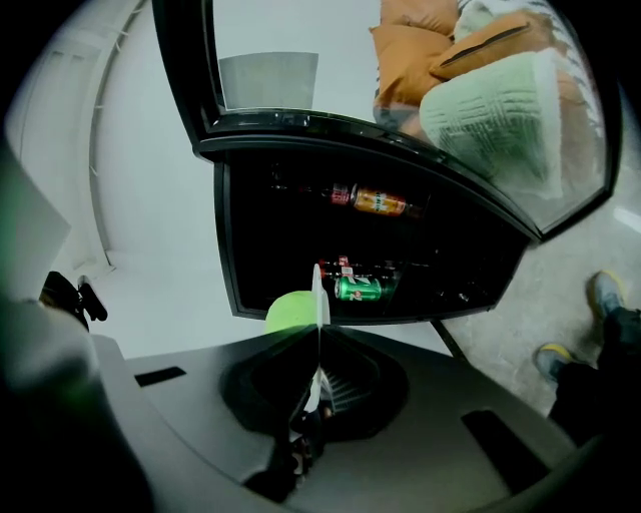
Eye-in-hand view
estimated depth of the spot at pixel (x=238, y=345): 60 mm.
